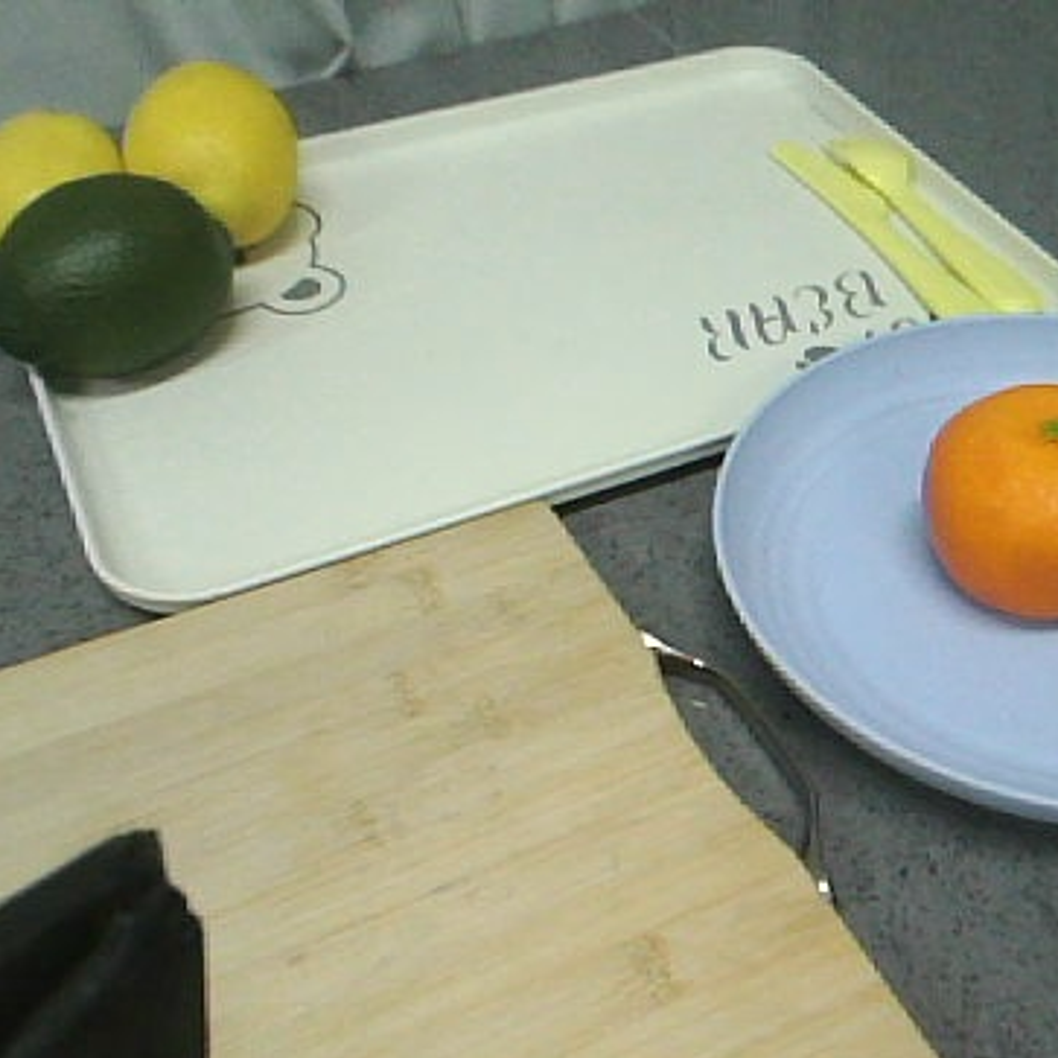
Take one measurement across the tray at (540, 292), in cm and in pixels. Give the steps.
Actual size: about 32.6 cm
Edge pixels: (48, 428), (829, 210)
Size in pixels = sqrt((829 - 48)^2 + (428 - 210)^2) = 811 px
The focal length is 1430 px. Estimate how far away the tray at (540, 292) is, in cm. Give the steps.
Distance from the camera = focal length * actual size / size in pixels = 1430 * 32.6 / 811 = 57.5 cm
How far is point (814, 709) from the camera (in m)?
0.398
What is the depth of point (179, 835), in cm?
37.7
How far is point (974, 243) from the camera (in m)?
0.592
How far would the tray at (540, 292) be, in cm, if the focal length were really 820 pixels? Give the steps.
Distance from the camera = focal length * actual size / size in pixels = 820 * 32.6 / 811 = 33.0 cm
